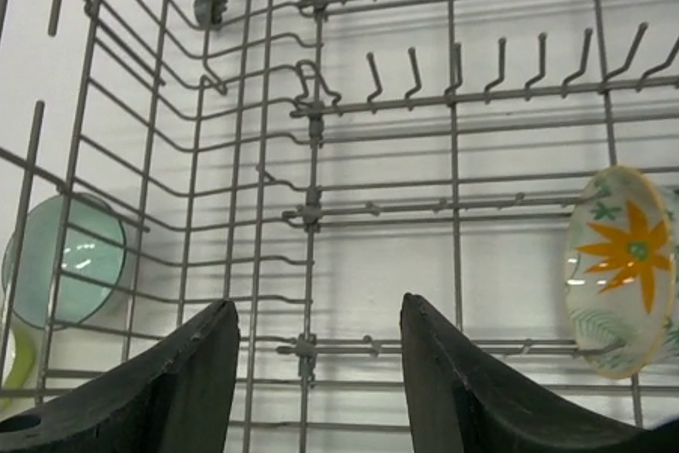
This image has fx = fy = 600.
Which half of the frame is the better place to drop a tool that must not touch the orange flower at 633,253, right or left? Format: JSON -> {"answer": "left"}
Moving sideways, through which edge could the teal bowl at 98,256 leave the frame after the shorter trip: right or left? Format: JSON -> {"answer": "left"}
